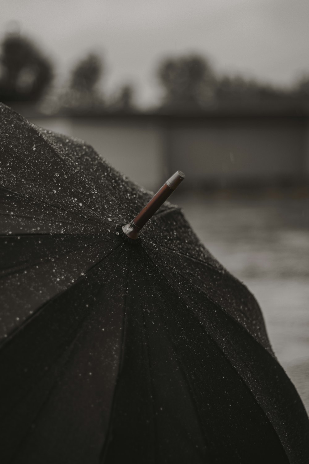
the umbrella top cap at [149, 209] range from camera: 69.6cm.
pixel [112, 238] observed depth: 72.3cm.
pixel [109, 306] depth from viewpoint: 68.3cm.
pixel [40, 165] depth estimate: 76.4cm.
